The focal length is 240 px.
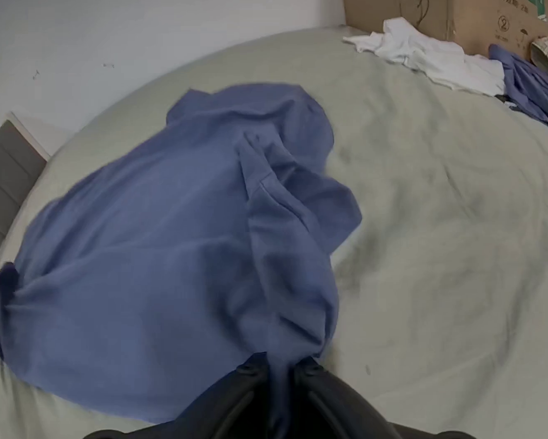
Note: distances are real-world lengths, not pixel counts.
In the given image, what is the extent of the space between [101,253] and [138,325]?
0.342ft

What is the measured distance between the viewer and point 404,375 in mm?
94

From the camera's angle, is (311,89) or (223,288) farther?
(311,89)

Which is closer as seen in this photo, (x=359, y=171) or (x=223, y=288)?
(x=223, y=288)

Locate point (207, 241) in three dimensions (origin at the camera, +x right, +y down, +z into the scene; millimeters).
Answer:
(-51, 16, 177)

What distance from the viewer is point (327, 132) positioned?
0.225 metres

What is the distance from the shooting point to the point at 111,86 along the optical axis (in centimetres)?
76.5

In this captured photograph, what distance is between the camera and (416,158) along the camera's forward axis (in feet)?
0.602

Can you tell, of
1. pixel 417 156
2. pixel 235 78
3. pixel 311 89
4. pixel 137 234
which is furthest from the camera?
pixel 235 78

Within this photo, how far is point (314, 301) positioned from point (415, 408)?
0.085m

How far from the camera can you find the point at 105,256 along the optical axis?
0.202 meters

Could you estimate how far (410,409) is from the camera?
3.22 inches

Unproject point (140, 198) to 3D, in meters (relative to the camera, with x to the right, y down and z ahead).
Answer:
(-0.148, -0.028, 0.237)

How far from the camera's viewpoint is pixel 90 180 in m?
0.310

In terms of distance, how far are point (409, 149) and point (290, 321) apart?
0.604 feet

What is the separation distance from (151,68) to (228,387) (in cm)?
108.9

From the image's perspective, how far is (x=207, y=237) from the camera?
18.1 cm

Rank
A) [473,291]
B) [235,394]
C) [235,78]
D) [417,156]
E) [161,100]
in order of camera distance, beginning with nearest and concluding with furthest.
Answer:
[235,394]
[473,291]
[417,156]
[235,78]
[161,100]

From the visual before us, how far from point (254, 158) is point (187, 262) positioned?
102 mm

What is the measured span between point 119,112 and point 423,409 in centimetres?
90.4

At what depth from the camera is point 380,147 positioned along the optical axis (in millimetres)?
199

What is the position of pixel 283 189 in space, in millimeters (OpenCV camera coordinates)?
(7, -22, 170)

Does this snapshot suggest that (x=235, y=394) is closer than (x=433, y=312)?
Yes
